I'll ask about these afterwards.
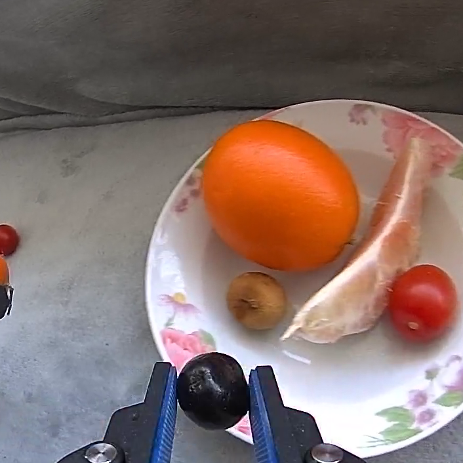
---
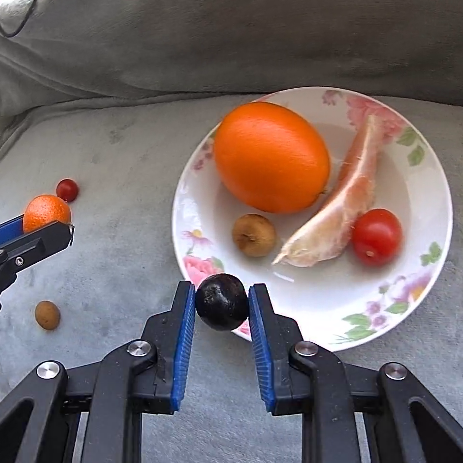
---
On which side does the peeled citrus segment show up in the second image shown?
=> Right
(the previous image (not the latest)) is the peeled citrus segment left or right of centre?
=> Right
